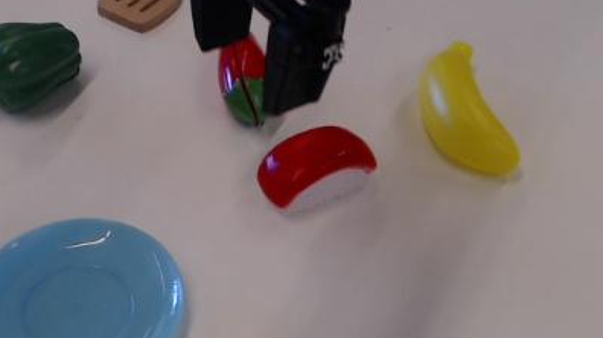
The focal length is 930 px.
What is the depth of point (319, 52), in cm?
36.6
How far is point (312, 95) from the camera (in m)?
0.407
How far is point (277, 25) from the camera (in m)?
0.369
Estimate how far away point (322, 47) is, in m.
0.363
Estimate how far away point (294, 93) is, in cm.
40.1
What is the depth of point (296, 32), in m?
0.364
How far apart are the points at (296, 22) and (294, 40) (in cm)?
0.8
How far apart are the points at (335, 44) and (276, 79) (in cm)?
3.1
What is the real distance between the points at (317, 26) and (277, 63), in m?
0.022
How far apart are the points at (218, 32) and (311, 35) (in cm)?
7.8
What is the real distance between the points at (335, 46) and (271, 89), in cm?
3.7
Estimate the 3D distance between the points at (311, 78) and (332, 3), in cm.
5.2
